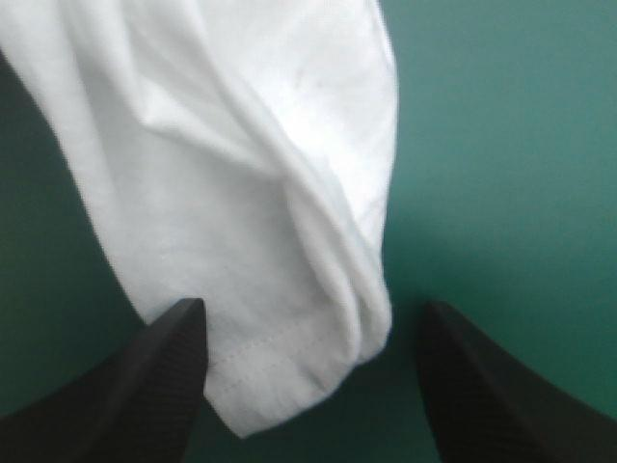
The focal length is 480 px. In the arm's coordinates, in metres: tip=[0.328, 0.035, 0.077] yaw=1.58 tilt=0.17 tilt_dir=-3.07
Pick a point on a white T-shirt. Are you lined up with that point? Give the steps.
White T-shirt: pixel (242, 184)
Spot straight below the gripper: (312, 334)
Gap right in the image ~ -0.018 m
Gap up in the image ~ 0.039 m
Image right, in the arm's axes = (cos(yaw), sin(yaw)) = (cos(1.58), sin(1.58)) = (-0.009, 1.000)
Image up, in the arm's axes = (-sin(yaw), cos(yaw)) = (-1.000, -0.009)
Move = gap right * image right + gap up * image up = -0.018 * (-0.009, 1.000) + 0.039 * (-1.000, -0.009) = (-0.039, -0.018) m
Target = tip + move = (0.328, 0.035) + (-0.039, -0.018) = (0.289, 0.017) m
Distance to move = sqrt((-0.039)**2 + (-0.018)**2) = 0.043 m
Lined up (within 0.02 m)? 0.043 >= 0.02, so no
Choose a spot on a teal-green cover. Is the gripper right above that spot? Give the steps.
Teal-green cover: pixel (501, 145)
Spot straight below the gripper: (312, 334)
Gap right in the image ~ 0.043 m
Gap up in the image ~ 0.050 m
Image right, in the arm's axes = (cos(yaw), sin(yaw)) = (cos(1.58), sin(1.58)) = (-0.009, 1.000)
Image up, in the arm's axes = (-sin(yaw), cos(yaw)) = (-1.000, -0.009)
Move = gap right * image right + gap up * image up = 0.043 * (-0.009, 1.000) + 0.050 * (-1.000, -0.009) = (-0.050, 0.043) m
Target = tip + move = (0.328, 0.035) + (-0.050, 0.043) = (0.278, 0.078) m
Distance to move = sqrt((-0.050)**2 + 0.043**2) = 0.066 m
Lined up (within 0.02 m)? 0.066 >= 0.02, so no
